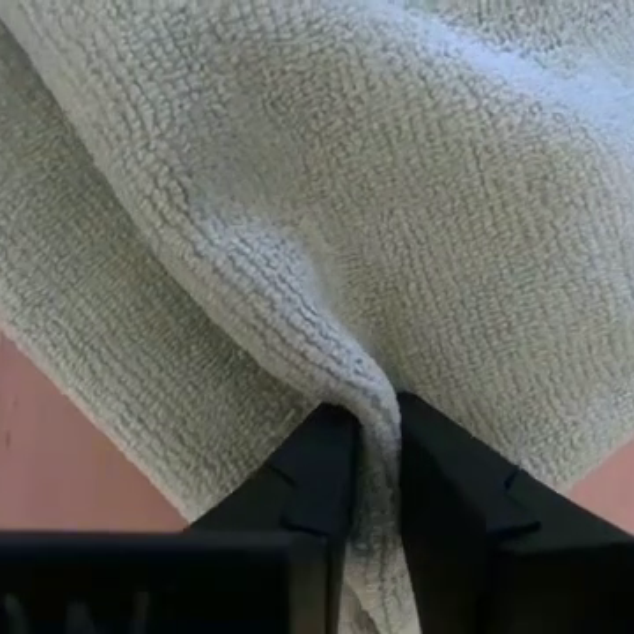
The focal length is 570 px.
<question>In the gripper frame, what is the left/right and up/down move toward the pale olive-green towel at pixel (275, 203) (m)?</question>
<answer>0.019m left, then 0.040m up.</answer>
